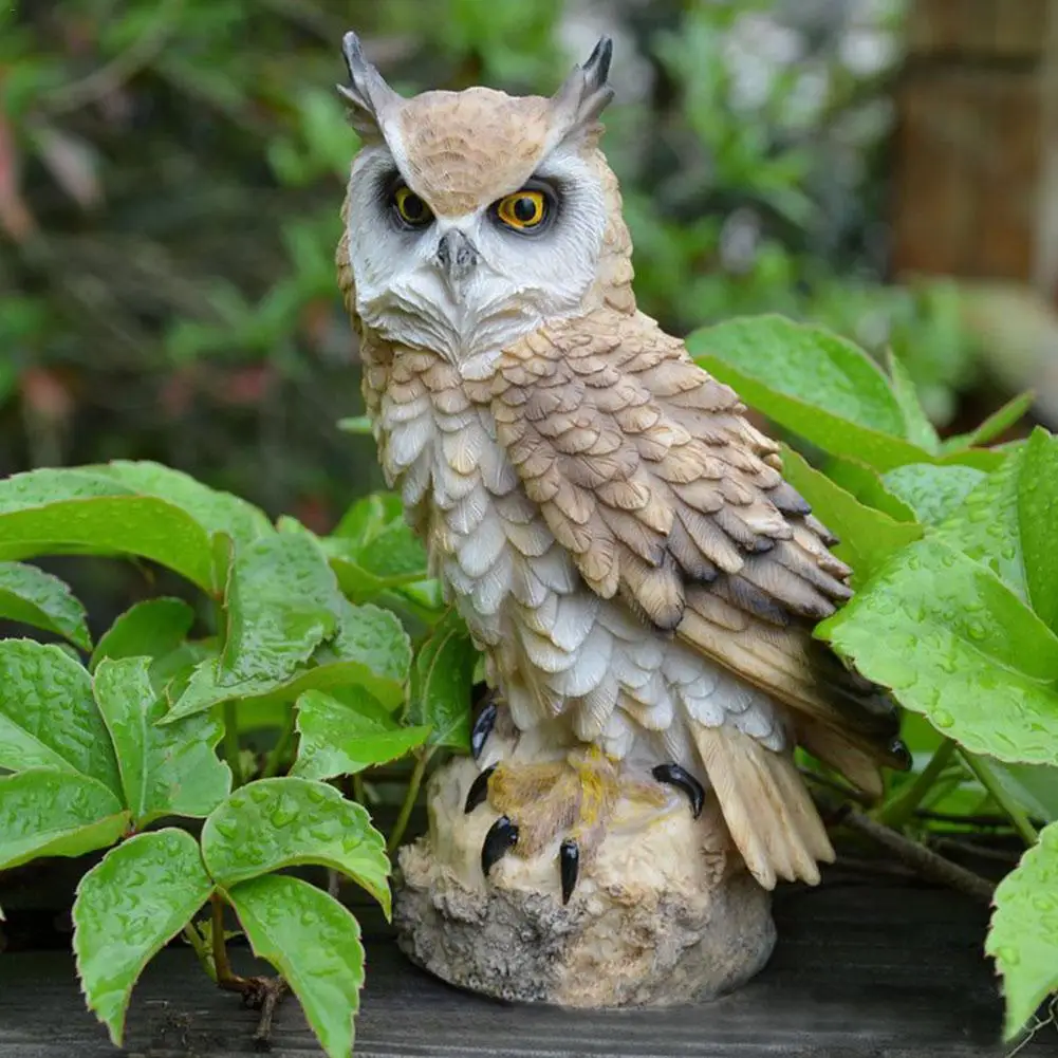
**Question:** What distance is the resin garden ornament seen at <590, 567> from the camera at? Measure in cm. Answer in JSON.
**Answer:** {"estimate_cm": 51.3}

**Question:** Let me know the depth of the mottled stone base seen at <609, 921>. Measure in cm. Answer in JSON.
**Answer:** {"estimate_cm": 52.2}

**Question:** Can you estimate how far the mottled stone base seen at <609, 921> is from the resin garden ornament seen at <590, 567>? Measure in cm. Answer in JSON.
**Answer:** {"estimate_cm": 8.9}

